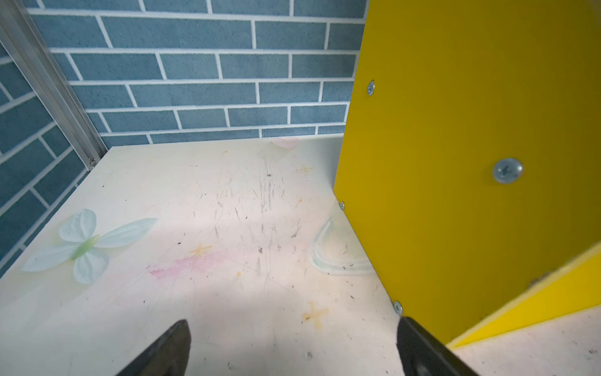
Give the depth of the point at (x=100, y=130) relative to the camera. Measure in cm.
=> 39.4
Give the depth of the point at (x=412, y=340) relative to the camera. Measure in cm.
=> 7.9
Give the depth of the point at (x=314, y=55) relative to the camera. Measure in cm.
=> 37.9
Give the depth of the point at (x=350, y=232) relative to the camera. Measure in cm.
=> 25.5
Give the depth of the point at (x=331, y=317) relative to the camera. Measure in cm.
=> 18.6
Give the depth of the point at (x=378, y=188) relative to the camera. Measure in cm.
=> 19.7
